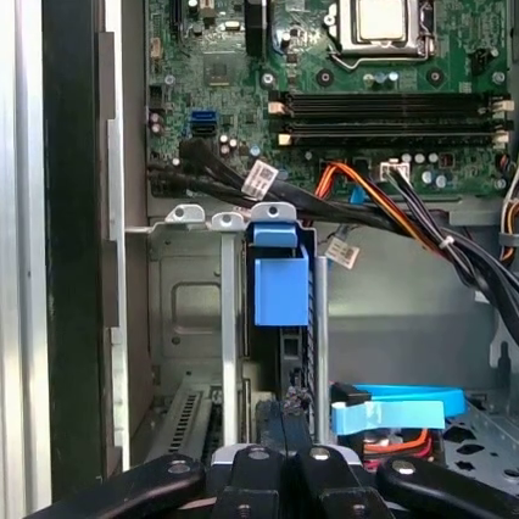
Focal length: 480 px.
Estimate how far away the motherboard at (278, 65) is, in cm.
32.6
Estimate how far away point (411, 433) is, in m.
0.179
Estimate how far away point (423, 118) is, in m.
0.323
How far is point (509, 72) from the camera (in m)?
0.335
